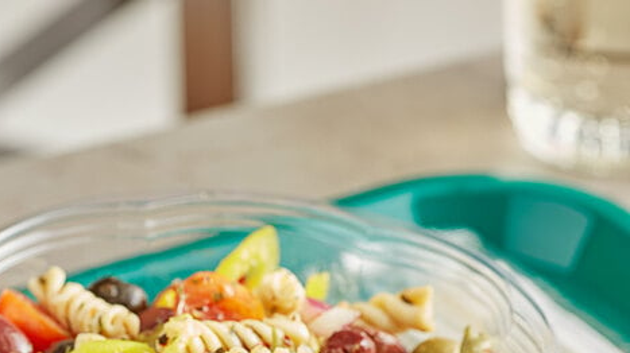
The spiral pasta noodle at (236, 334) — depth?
Roughly 545 mm.
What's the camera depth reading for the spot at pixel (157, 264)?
I'd say 673 mm.
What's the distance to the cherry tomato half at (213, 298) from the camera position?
Maybe 572 mm.
